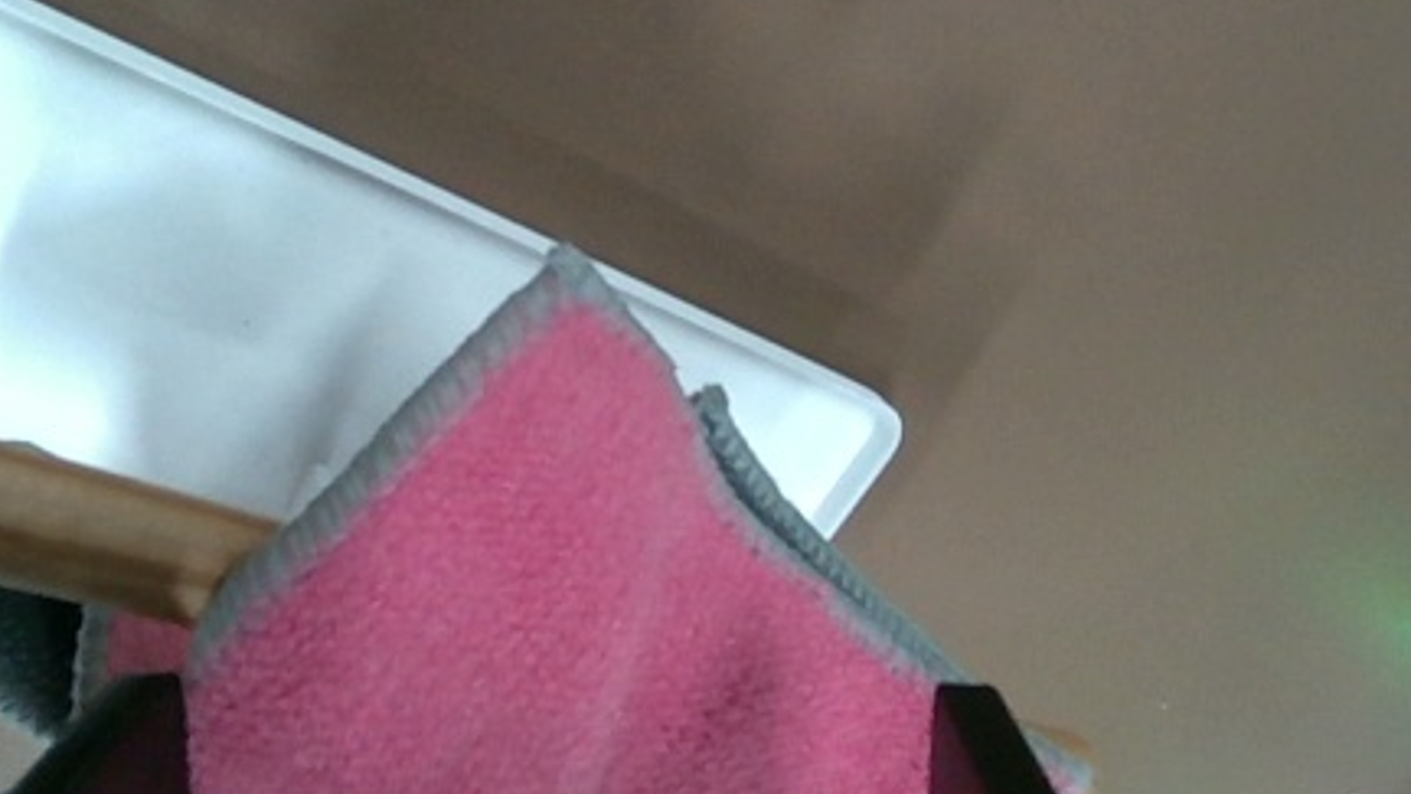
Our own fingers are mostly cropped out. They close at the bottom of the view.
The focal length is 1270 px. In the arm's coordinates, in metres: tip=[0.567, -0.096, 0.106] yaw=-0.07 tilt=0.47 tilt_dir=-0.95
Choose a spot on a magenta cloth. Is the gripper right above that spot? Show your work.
Magenta cloth: pixel (563, 691)
Going straight down, the gripper lands at: (558, 751)
Gap right in the picture ~ 0.003 m
Gap up in the picture ~ 0.005 m
Picture right, in the arm's axes = (cos(yaw), sin(yaw)) = (cos(-0.07), sin(-0.07)) = (0.998, -0.070)
Picture up, in the arm's axes = (-sin(yaw), cos(yaw)) = (0.070, 0.998)
Move = gap right * picture right + gap up * picture up = 0.003 * (0.998, -0.070) + 0.005 * (0.070, 0.998) = (0.003, 0.005) m
Goal = tip + move = (0.567, -0.096) + (0.003, 0.005) = (0.570, -0.091) m
Length of the move = sqrt(0.003**2 + 0.005**2) = 0.006 m
Lined up (within 0.02 m)? 0.006 < 0.02, so yes
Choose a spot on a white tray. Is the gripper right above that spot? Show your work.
White tray: pixel (80, 197)
Going straight down, the gripper lands at: (558, 751)
Gap right in the picture ~ -0.056 m
Gap up in the picture ~ 0.046 m
Picture right, in the arm's axes = (cos(yaw), sin(yaw)) = (cos(-0.07), sin(-0.07)) = (0.998, -0.070)
Picture up, in the arm's axes = (-sin(yaw), cos(yaw)) = (0.070, 0.998)
Move = gap right * picture right + gap up * picture up = -0.056 * (0.998, -0.070) + 0.046 * (0.070, 0.998) = (-0.053, 0.050) m
Goal = tip + move = (0.567, -0.096) + (-0.053, 0.050) = (0.514, -0.046) m
Length of the move = sqrt((-0.053)**2 + 0.050**2) = 0.073 m
Lined up (within 0.02 m)? 0.073 >= 0.02, so no
